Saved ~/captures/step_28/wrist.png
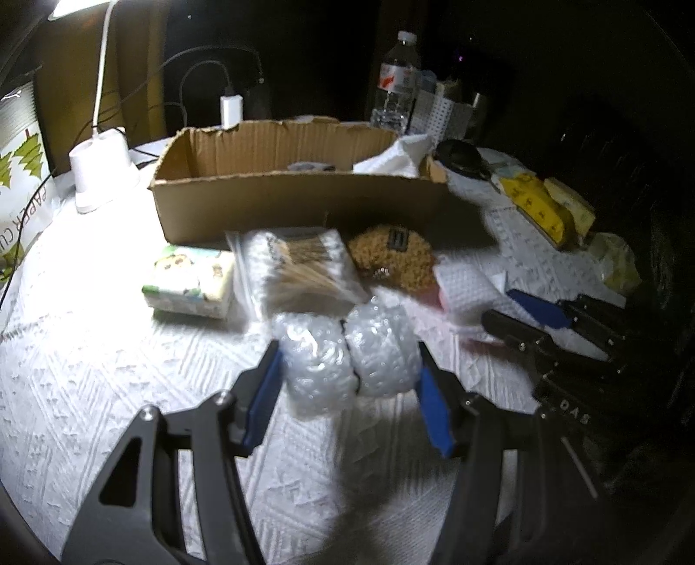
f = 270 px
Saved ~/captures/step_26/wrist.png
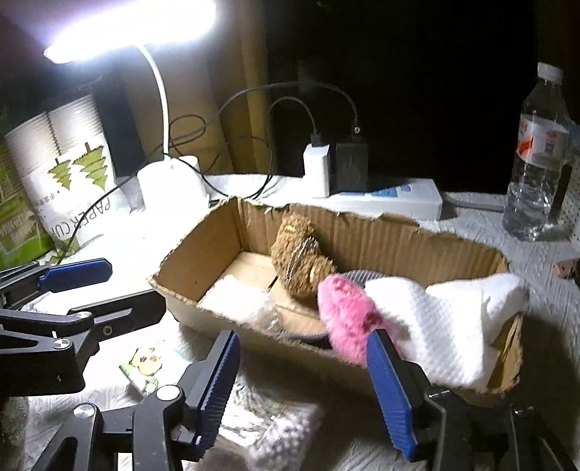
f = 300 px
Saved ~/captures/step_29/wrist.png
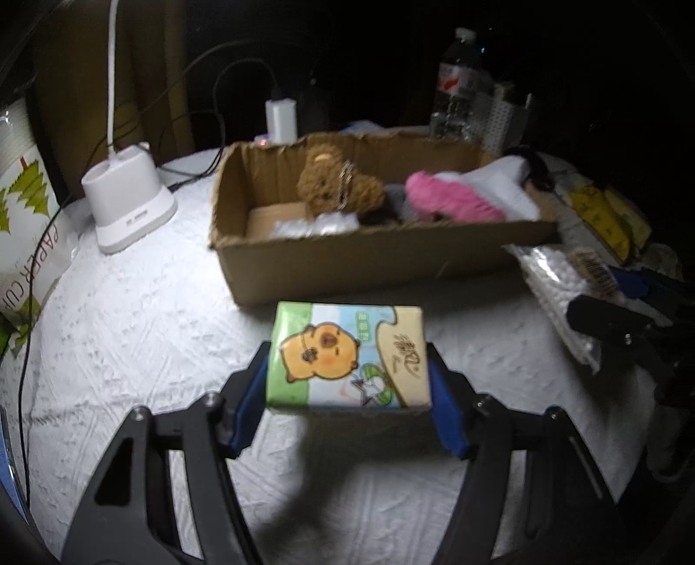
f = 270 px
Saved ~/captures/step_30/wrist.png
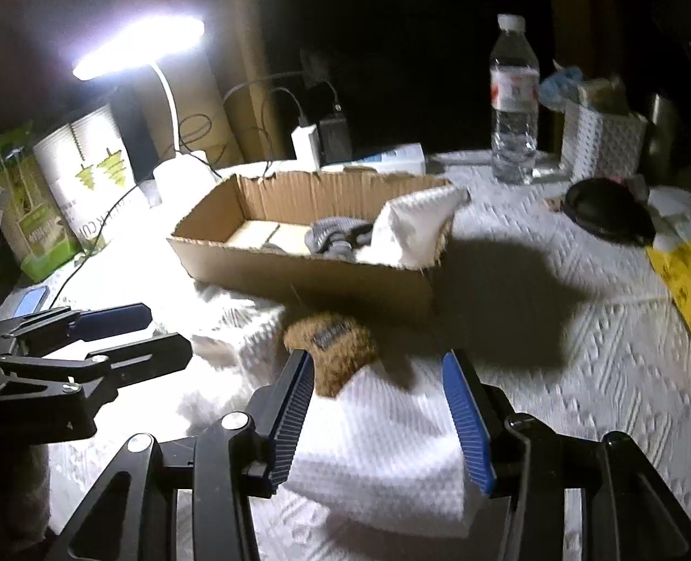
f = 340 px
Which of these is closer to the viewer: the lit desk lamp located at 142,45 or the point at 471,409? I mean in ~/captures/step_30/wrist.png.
the point at 471,409
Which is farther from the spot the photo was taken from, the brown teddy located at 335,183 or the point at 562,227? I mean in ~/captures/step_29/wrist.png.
the point at 562,227
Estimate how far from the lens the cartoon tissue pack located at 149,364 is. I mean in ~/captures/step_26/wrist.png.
around 19.3 centimeters
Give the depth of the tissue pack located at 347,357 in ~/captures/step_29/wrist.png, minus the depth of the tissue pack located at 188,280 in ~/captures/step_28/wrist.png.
-5.3 centimeters
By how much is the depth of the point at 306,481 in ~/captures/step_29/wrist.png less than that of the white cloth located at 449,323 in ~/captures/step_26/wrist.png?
5.8 centimeters
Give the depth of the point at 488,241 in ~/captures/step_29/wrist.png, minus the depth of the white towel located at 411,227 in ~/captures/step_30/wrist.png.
-8.5 centimeters
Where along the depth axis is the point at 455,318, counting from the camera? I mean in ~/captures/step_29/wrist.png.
around 18.0 centimeters
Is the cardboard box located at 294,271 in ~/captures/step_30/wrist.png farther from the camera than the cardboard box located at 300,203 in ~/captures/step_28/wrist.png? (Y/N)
Y
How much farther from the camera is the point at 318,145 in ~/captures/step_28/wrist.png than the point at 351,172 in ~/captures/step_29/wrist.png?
8.1 centimeters
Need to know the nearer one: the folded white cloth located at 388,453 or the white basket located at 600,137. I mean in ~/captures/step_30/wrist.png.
the folded white cloth
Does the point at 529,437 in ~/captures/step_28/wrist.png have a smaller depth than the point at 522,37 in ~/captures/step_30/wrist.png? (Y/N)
Y
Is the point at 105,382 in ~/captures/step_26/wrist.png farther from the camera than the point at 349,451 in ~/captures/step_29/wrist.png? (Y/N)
Y
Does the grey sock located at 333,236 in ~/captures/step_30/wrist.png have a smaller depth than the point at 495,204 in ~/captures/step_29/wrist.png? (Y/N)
N
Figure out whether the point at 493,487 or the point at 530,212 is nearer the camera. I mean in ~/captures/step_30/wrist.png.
the point at 493,487
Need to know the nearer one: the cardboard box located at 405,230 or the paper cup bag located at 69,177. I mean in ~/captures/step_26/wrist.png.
the cardboard box
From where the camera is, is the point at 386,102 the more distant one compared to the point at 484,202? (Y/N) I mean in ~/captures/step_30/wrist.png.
Y
